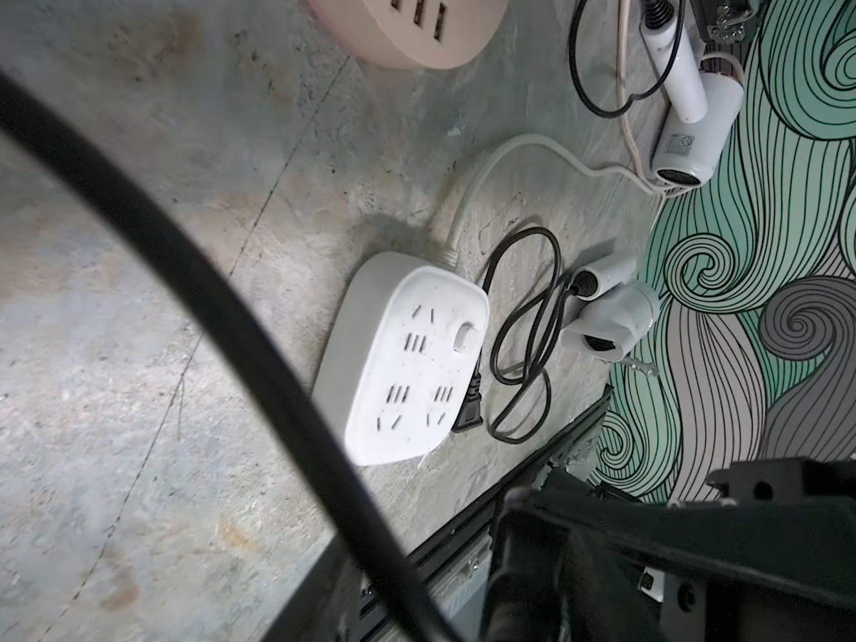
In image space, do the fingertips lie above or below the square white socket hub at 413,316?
below
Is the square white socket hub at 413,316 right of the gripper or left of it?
left
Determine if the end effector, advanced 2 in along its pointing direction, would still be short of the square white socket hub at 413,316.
yes
